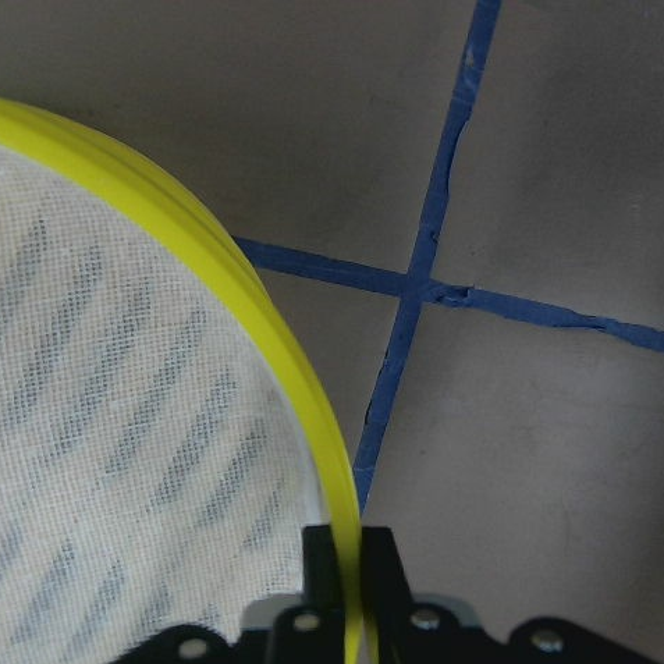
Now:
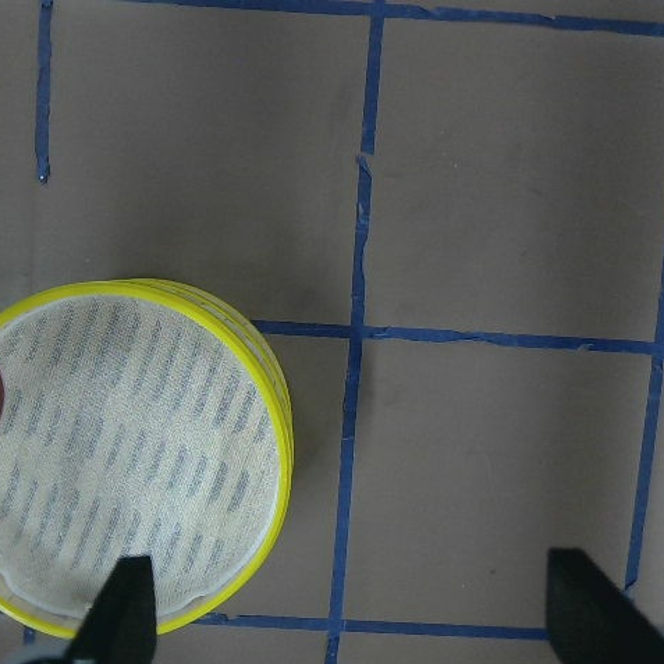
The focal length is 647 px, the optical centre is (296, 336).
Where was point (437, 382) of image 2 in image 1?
[526, 392]
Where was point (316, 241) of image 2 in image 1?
[377, 104]
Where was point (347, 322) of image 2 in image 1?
[402, 268]
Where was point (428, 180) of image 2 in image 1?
[595, 28]
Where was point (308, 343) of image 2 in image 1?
[325, 296]
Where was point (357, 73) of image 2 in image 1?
out of view
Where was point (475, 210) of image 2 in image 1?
[656, 105]
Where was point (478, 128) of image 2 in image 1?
out of view
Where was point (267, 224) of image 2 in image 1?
[290, 49]
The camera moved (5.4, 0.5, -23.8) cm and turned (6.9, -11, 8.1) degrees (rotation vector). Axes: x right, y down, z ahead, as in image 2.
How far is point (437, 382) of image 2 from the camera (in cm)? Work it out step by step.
In image 1: (526, 392)
Lens distortion: small
Corrected for the turn = (526, 392) rotated by (-6.9, 11, -8.1) degrees = (695, 435)
Shift in x = 695 - 437 = 258 px
Pixels from centre = 695 - 296 = 399 px
Depth = (focal length · move right - pixels from centre · move ahead) / shift = (647 · 5.4 - 399 · (-23.8)) / 258 = (3493.8 - (-9496.2)) / 258 = 12990 / 258 = 50.3 cm
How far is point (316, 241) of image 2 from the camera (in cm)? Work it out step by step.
In image 1: (377, 104)
Lens distortion: small
Corrected for the turn = (377, 104) rotated by (-6.9, 11, -8.1) degrees = (473, 164)
Shift in x = 473 - 316 = 157 px
Pixels from centre = 473 - 296 = 177 px
Depth = (focal length · move right - pixels from centre · move ahead) / shift = (647 · 5.4 - 177 · (-23.8)) / 157 = (3493.8 - (-4212.6)) / 157 = 7706.4 / 157 = 49.1 cm
